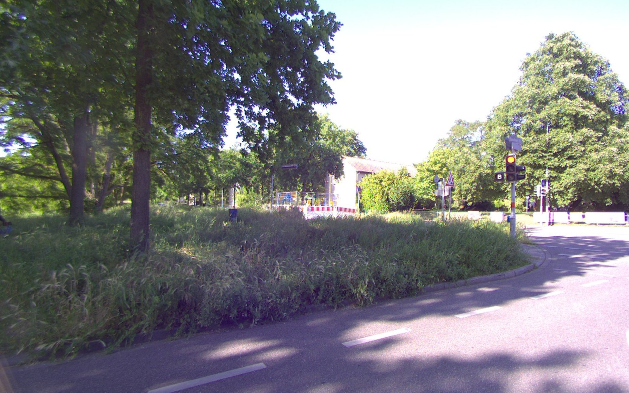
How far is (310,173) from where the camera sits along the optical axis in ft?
104

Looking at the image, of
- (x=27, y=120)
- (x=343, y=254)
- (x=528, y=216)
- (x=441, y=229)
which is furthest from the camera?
(x=528, y=216)

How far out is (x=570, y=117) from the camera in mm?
27090

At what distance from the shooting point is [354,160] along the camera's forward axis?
6120 centimetres

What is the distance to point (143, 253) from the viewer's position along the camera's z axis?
5415mm

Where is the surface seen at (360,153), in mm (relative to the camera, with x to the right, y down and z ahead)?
(10959, -9796, 79404)

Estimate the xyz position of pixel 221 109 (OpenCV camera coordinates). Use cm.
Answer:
(-171, -154, 622)

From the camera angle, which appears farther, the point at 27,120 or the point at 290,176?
the point at 290,176

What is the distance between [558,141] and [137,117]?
1227 inches

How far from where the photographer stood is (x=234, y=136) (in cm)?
791

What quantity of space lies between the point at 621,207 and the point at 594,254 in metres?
29.1

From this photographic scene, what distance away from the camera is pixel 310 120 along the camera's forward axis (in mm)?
6283

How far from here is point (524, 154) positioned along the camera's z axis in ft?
93.9

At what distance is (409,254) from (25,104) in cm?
1856

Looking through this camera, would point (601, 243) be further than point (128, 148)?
Yes

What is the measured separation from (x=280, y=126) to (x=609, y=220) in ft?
103

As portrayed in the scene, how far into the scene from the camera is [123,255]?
17.9ft

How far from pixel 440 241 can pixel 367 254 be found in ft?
6.32

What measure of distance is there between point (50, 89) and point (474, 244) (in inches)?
388

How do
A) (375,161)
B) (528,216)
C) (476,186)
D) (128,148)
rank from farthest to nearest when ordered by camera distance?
(375,161) > (476,186) > (528,216) > (128,148)

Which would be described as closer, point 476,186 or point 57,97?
point 57,97

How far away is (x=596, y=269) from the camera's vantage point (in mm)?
7791

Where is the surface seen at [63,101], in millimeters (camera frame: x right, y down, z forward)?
(-5491, -1995, 7422)
